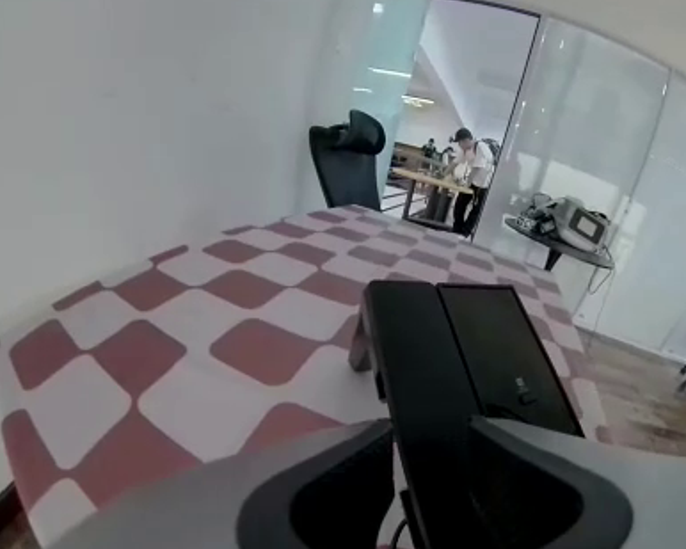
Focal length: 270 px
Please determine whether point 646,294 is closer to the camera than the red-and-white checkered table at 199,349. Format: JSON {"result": false}
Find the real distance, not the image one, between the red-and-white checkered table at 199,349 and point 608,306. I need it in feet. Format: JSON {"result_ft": 9.0}
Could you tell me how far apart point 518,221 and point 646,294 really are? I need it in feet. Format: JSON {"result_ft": 5.1}
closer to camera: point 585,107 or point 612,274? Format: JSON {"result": "point 585,107"}
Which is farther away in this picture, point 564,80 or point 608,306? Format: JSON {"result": "point 608,306"}
